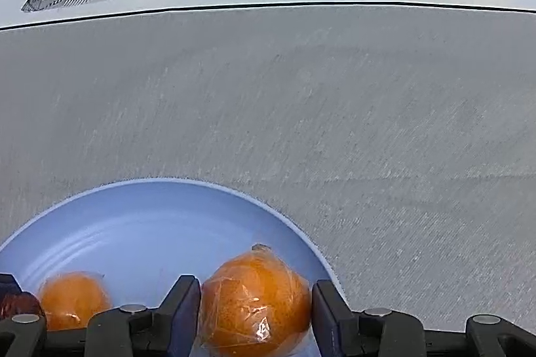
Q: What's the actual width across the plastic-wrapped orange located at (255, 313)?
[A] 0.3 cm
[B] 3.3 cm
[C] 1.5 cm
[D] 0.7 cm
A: B
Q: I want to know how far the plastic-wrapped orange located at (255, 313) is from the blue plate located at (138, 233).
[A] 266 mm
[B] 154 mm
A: B
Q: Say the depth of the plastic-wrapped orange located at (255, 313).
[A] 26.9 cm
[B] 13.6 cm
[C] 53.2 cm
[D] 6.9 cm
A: B
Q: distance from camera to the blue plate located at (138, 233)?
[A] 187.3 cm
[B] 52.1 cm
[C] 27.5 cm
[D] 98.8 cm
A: C
